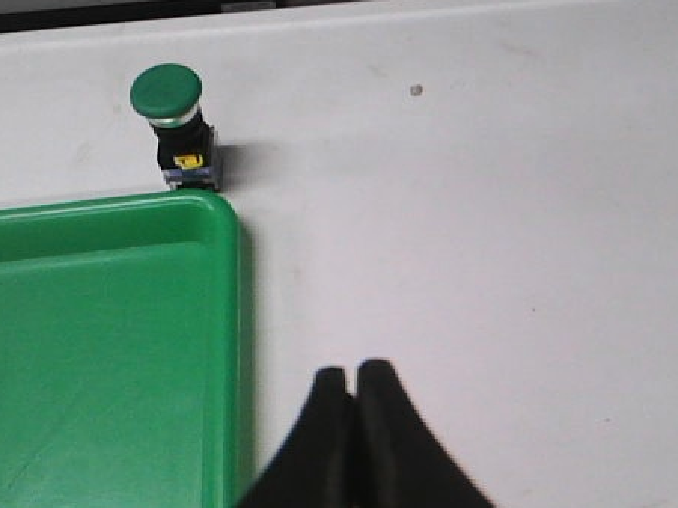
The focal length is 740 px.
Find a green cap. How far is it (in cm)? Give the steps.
Pixel: (164, 92)
Edge pixels: (130, 91), (201, 91)
Size in pixels = 201 - 130 = 71 px
Real size ~ 3.7 cm
Distance from the camera = focal length * real size / size in pixels = 740 * 3.7 / 71 = 38.6 cm
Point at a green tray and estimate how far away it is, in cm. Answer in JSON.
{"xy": [54, 342], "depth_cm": 39.1}
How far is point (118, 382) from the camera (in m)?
0.377
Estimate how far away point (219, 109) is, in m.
0.479
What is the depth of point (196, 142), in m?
0.411
